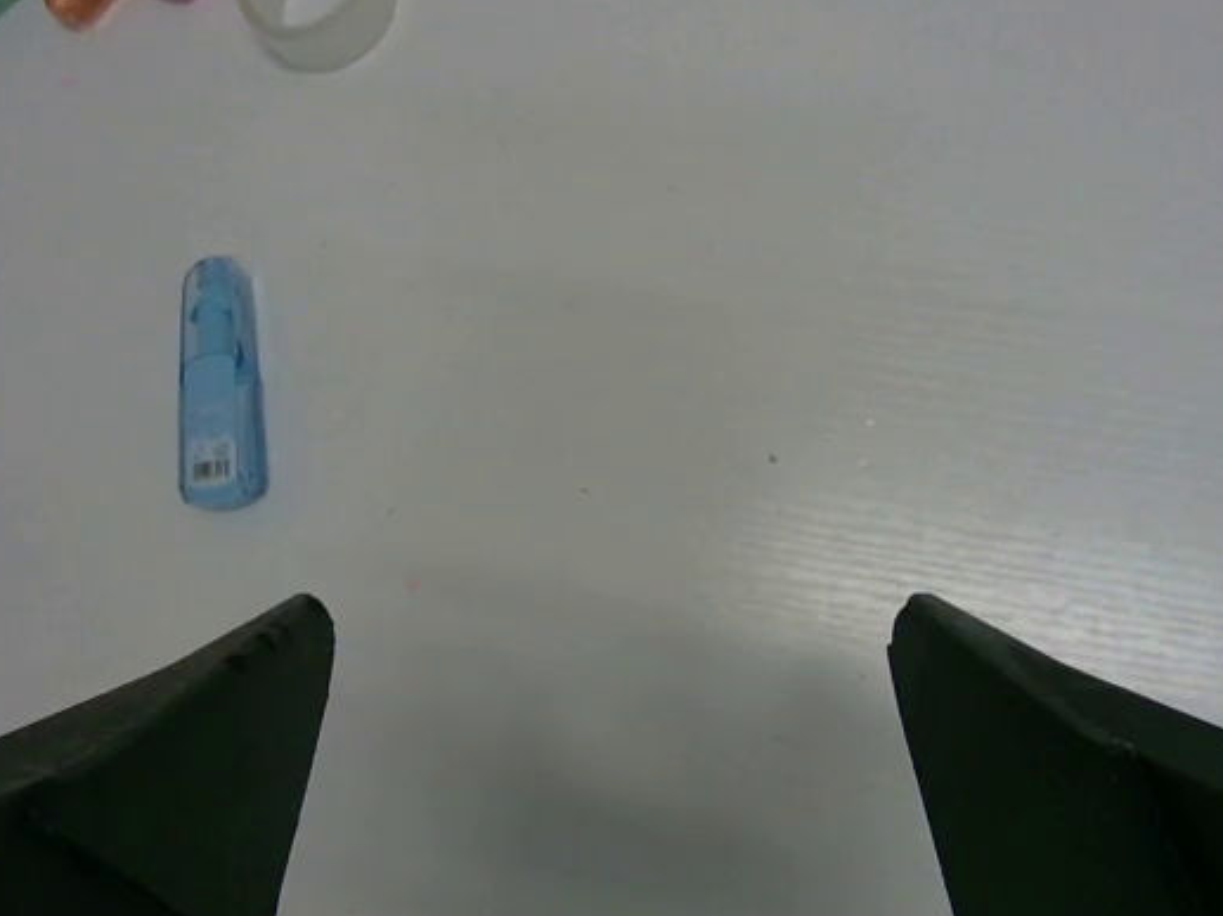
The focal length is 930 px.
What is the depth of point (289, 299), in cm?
30.4
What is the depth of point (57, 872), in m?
0.076
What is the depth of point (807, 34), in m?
0.285
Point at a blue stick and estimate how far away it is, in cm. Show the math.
Pixel: (223, 382)
Endpoints: (223, 256), (223, 510)
Span in pixels = 510 - 256 = 254 px
True span ≈ 8.4 cm
Depth = focal length * true span / span in pixels = 930 * 8.4 / 254 = 30.8 cm
